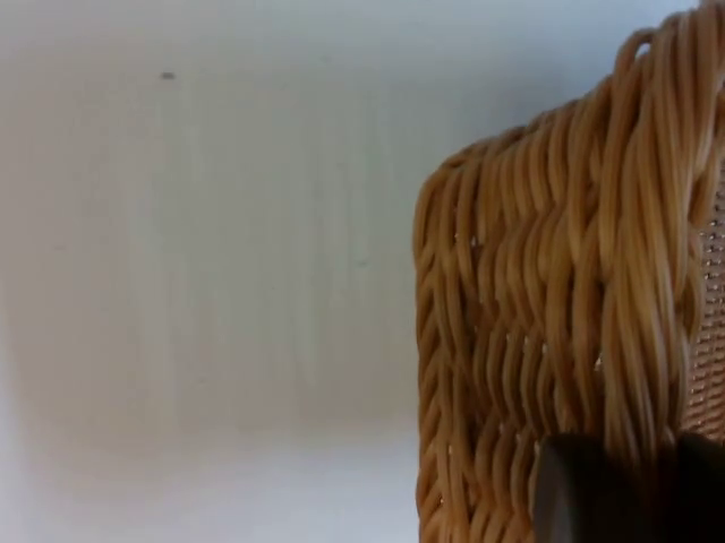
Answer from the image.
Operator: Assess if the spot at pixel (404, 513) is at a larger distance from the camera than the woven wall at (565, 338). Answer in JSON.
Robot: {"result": true}
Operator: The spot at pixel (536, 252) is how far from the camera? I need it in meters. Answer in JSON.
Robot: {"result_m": 0.134}
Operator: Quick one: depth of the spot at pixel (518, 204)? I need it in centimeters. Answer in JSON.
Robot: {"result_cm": 13.9}
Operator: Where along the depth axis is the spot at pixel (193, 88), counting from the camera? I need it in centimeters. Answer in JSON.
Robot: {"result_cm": 25.4}
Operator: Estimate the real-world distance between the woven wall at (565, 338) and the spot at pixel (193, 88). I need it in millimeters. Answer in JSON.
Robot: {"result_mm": 181}
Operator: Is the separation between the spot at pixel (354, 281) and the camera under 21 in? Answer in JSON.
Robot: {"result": true}
